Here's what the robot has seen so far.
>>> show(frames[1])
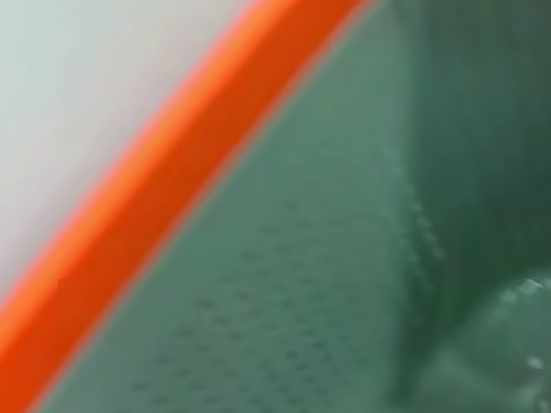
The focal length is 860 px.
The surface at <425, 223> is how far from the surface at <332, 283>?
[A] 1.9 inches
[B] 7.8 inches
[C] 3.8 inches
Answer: A
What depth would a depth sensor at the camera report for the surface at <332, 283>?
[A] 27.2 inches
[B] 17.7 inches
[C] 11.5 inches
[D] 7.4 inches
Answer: C
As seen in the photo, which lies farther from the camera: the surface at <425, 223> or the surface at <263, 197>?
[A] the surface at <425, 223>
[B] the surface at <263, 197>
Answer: A
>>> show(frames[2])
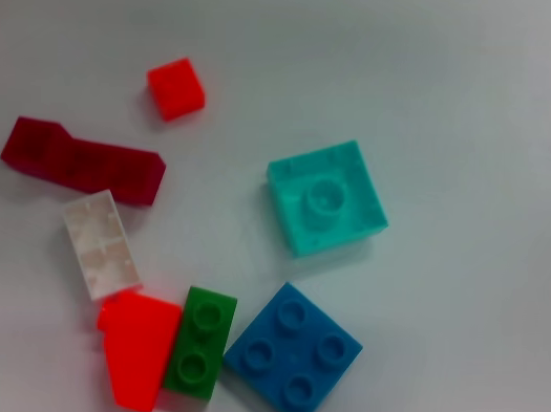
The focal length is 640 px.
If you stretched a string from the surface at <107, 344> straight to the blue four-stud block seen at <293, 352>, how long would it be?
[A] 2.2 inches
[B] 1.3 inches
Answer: A
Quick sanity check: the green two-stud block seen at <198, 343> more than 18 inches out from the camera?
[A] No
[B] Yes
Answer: A
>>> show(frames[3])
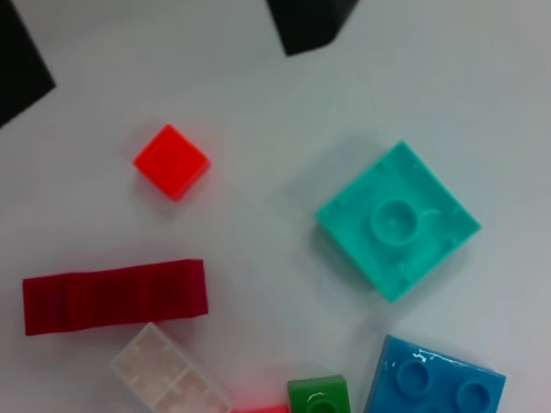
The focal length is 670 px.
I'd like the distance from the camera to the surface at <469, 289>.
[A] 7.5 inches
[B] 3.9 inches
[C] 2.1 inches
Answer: A
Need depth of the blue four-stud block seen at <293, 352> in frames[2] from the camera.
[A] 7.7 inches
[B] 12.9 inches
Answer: A
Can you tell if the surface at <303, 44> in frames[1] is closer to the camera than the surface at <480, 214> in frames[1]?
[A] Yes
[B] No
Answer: A
